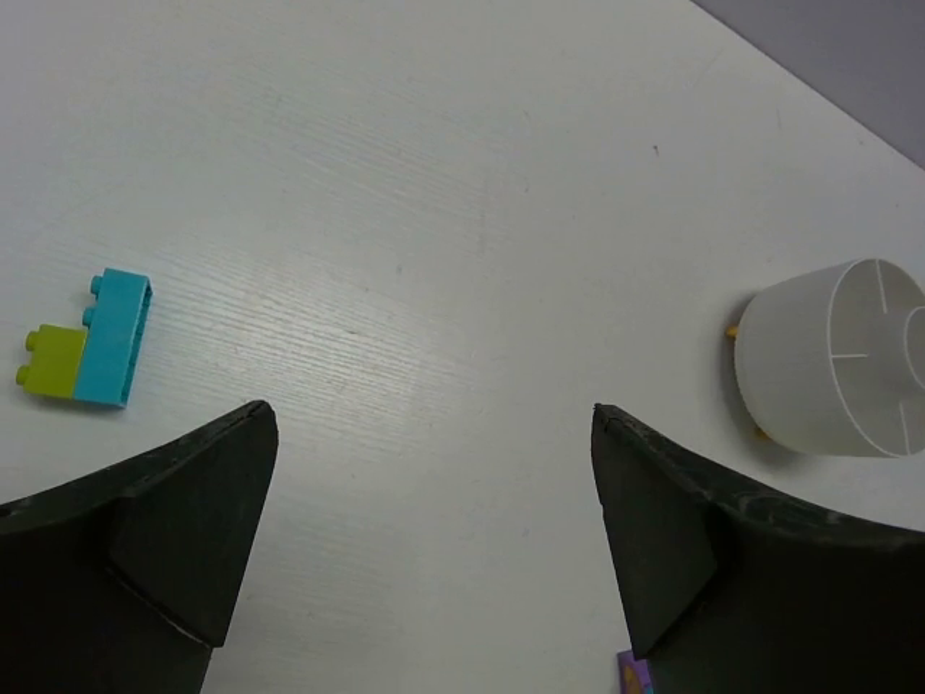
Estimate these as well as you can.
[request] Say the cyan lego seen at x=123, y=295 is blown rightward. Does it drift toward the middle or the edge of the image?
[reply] The middle
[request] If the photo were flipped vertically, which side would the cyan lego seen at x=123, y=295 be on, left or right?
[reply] Left
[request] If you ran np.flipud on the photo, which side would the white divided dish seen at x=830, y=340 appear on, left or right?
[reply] Right
